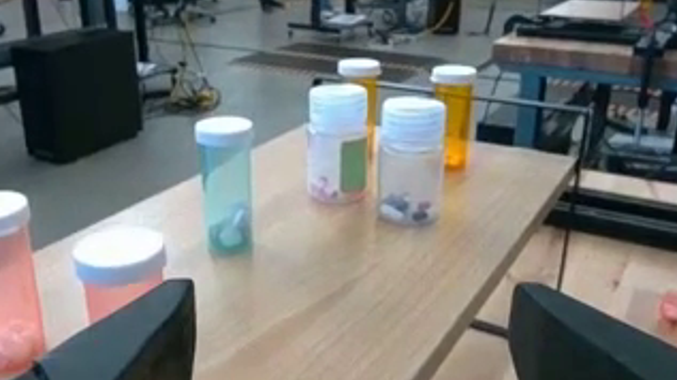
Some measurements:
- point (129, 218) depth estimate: 0.37 m
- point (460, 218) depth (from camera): 0.37 m
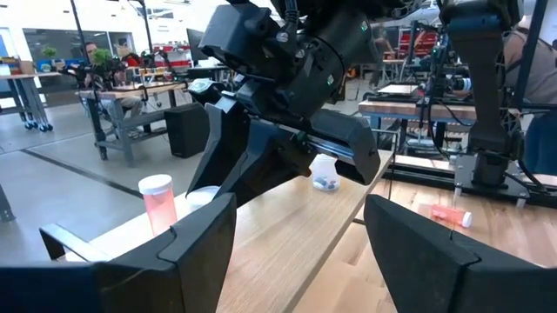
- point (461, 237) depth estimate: 0.07 m
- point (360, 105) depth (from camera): 1.70 m
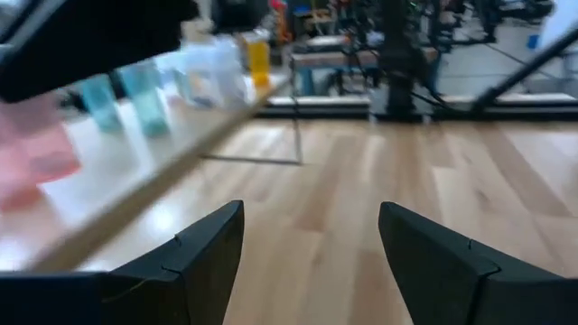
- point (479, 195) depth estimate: 0.37 m
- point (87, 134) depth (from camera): 0.28 m
